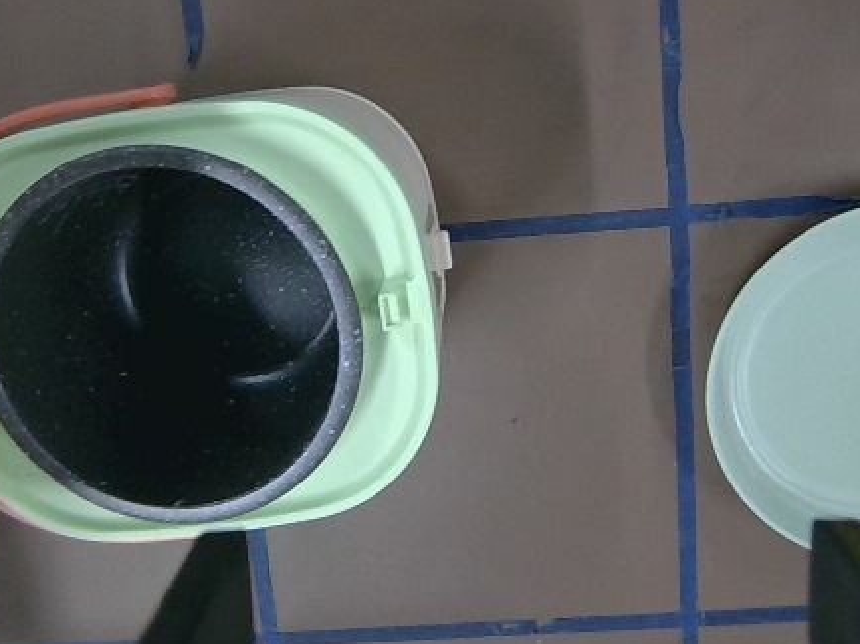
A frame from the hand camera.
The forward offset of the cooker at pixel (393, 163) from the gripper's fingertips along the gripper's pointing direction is twenty centimetres.
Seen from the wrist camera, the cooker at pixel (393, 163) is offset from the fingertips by four centimetres to the left.
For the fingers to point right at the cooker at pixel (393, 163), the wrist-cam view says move up.
